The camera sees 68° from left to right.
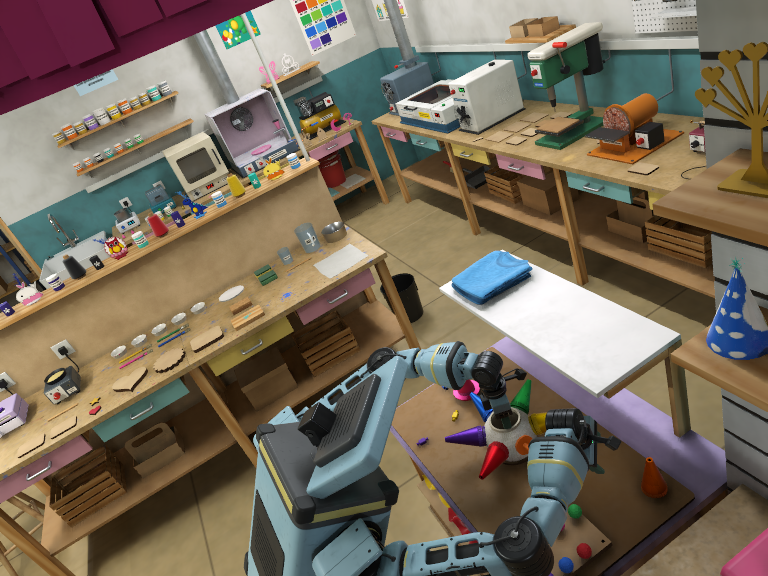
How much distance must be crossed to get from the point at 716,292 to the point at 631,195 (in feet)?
5.82

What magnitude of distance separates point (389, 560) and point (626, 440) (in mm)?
793

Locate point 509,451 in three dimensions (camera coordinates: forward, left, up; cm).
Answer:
(158.7, -34.9, -45.5)

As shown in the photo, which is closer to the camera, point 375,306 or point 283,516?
point 283,516

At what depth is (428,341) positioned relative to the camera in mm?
3602

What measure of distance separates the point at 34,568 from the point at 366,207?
394.0cm

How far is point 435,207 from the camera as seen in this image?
5197 millimetres

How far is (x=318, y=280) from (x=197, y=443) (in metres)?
1.11

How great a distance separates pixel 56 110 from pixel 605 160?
4353 millimetres

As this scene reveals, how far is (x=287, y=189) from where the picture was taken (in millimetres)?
3201

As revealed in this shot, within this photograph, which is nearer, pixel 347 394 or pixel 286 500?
pixel 286 500

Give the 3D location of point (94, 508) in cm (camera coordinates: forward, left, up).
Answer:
(288.9, 146.7, -111.8)

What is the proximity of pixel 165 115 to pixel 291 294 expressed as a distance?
3.10 m

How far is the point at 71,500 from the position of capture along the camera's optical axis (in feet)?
9.94

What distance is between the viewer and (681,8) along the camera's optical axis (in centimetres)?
267.8

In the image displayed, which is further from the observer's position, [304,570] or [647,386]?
[647,386]

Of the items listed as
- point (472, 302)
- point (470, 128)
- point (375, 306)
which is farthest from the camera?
point (470, 128)

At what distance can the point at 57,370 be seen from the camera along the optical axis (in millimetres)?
2855

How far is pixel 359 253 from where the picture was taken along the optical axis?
9.851ft

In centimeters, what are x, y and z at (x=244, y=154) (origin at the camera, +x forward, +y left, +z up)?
(534.0, 130.7, 125.1)

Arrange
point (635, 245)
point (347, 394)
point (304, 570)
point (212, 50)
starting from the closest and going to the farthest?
point (304, 570) < point (347, 394) < point (635, 245) < point (212, 50)

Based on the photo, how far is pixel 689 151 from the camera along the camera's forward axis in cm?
267.5

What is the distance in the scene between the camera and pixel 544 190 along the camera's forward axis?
366.7 centimetres
